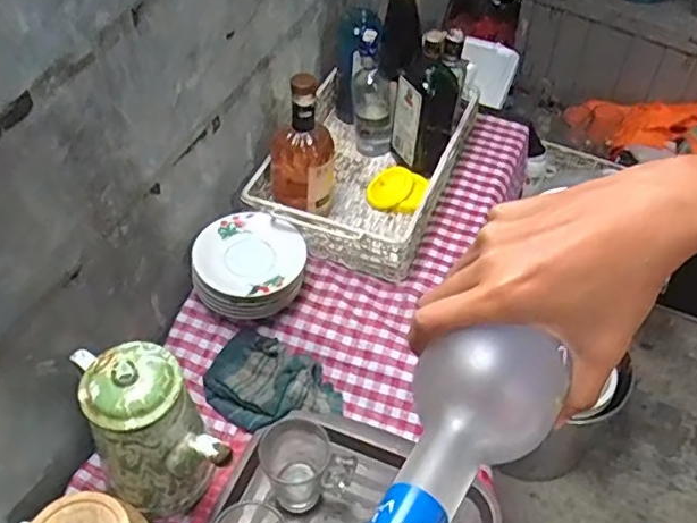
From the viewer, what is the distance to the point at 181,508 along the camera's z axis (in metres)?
0.722

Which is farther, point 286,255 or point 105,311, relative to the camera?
point 286,255

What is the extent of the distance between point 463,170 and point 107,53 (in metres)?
0.645

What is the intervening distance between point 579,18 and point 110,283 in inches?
56.23

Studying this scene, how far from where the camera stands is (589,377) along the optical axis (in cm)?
33.4

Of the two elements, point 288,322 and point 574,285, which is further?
point 288,322

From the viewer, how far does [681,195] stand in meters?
0.308

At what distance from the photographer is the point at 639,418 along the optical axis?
1.684 m

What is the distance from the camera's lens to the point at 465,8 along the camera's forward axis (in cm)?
194.4

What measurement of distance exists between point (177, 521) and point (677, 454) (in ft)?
4.557

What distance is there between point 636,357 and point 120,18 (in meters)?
1.649

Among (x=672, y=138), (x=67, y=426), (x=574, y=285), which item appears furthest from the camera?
(x=672, y=138)

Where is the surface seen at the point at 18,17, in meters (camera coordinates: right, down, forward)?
(-0.258, -0.191, 0.505)

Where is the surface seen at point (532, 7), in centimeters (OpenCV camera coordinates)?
(48.2, -66.4, 170.7)

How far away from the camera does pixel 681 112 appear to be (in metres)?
1.653

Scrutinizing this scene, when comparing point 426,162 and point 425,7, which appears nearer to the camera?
point 426,162

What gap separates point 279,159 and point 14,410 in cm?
50.0

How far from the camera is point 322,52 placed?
1.108 m

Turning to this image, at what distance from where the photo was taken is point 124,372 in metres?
0.609

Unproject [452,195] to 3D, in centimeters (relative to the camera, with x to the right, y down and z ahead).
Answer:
(17.0, -10.8, 106.2)

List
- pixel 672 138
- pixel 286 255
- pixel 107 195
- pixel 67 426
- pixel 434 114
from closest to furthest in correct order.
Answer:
pixel 107 195 → pixel 67 426 → pixel 286 255 → pixel 434 114 → pixel 672 138

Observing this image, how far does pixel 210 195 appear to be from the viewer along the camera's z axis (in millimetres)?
901

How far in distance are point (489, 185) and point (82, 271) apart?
67.2 centimetres
